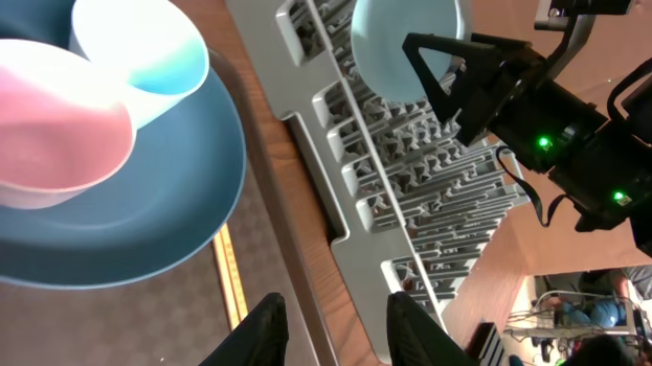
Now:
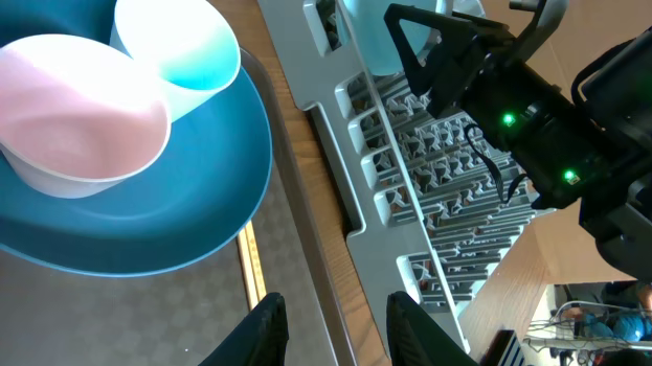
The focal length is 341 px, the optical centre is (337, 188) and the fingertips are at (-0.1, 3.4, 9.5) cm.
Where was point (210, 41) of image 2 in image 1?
[177, 44]
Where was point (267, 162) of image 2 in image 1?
[240, 164]
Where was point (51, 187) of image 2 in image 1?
[10, 200]
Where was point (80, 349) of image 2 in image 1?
out of view
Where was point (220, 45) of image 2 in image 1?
[188, 48]
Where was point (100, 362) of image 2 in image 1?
out of view
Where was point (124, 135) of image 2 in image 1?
[86, 142]
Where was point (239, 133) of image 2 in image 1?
[210, 137]
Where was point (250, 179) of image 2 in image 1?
[223, 183]
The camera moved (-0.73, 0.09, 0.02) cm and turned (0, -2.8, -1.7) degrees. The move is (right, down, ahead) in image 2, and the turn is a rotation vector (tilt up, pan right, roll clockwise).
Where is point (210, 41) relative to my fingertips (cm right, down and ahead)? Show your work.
Match in image 1: (177, 44)
Lens distortion: small
Corrected for the turn = (177, 44) rotated by (0, 2.8, 1.7) degrees = (201, 43)
Shift in x = 201 - 210 = -9 px, too small to triangulate
Estimated depth ≈ 24.2 cm
Right of the camera ≈ -9.1 cm
Down from the camera ≈ -10.6 cm
From the fingertips = (right, down, depth) - fingertips = (-9.1, -10.6, 24.2) - (-0.1, 3.4, 9.5) = (-9.0, -14.0, 14.7) cm
Is that point where the fingertips would close? no
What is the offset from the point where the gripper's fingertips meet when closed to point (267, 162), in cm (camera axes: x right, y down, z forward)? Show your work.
Match in image 1: (240, 164)
Lens distortion: small
Corrected for the turn = (240, 164) rotated by (0, 2.8, 1.7) degrees = (259, 162)
Shift in x = 259 - 267 = -8 px, too small to triangulate
Estimated depth ≈ 28.0 cm
Right of the camera = (x - centre x) × depth / focal length = (267 - 337) × 28.0 / 341 = -5.7 cm
Down from the camera = (y - centre y) × depth / focal length = (162 - 188) × 28.0 / 341 = -2.1 cm
From the fingertips = (right, down, depth) - fingertips = (-5.7, -2.1, 28.0) - (-0.1, 3.4, 9.5) = (-5.6, -5.5, 18.5) cm
Is that point where the fingertips would close? no
